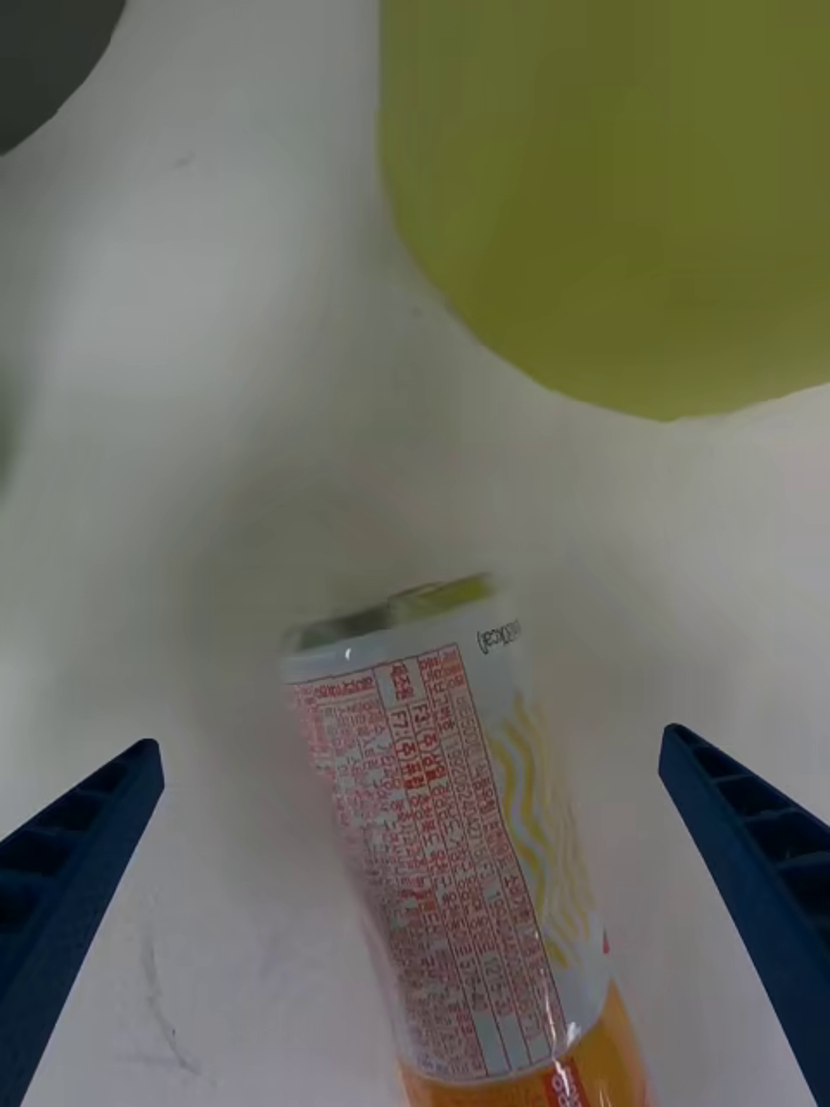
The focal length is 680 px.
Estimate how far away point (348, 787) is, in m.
0.127
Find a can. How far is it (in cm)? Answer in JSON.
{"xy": [459, 846], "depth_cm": 12.1}
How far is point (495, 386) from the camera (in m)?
0.183
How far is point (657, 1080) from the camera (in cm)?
17.8
